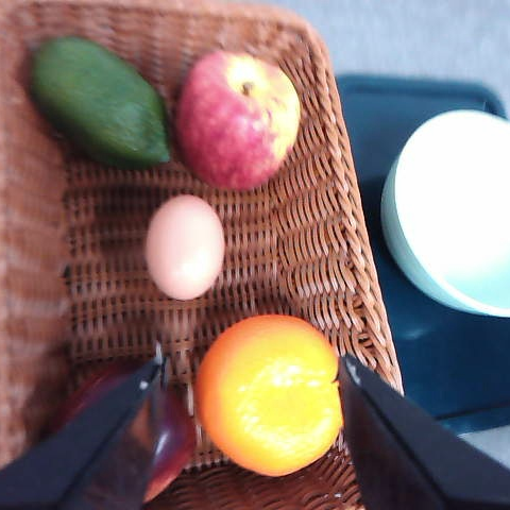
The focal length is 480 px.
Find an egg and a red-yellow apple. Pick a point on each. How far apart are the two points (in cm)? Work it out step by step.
Egg: pixel (184, 241), depth ≈ 25.6 cm
Red-yellow apple: pixel (238, 114), depth ≈ 25.1 cm
Offset across the image ≈ 7.2 cm
Depth offset = 25.6 − 25.1 = 0.5 cm
Straight-line distance = √(offset across the image² + depth offset²) = √(7.2² + 0.5²) = 7.2 cm
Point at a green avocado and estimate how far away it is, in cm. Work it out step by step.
Position in the image: (87, 90)
Edges: (73, 140), (133, 69)
Size in the image = √((133 − 73)² + (140 − 69)²) = 93 px
Actual size ≈ 5.1 cm
Distance from the camera = focal length × actual size / size in the image = 480 × 5.1 / 93 = 26.3 cm
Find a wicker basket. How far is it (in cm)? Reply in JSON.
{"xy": [68, 302], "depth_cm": 26.8}
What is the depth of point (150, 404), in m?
0.106
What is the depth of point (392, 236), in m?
0.307
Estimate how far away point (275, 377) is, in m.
0.230
